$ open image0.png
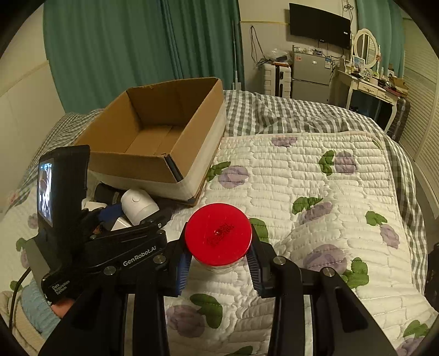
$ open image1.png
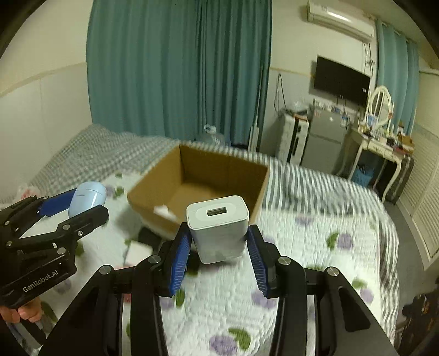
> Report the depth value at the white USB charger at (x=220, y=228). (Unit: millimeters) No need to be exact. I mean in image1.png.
~101 mm
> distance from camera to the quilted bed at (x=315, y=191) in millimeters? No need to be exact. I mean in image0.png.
~222 mm
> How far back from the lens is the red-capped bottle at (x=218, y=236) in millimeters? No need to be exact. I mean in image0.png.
~86 mm
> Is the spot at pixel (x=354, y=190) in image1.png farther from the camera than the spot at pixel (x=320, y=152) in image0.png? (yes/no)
yes
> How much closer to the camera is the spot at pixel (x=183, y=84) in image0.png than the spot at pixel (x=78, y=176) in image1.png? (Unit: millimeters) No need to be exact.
117 mm
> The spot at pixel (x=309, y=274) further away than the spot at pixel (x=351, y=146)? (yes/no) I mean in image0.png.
no
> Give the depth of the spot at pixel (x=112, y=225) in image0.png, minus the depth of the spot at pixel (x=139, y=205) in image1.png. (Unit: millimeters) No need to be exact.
-55 mm
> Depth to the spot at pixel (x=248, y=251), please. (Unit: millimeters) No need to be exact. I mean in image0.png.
~89 mm
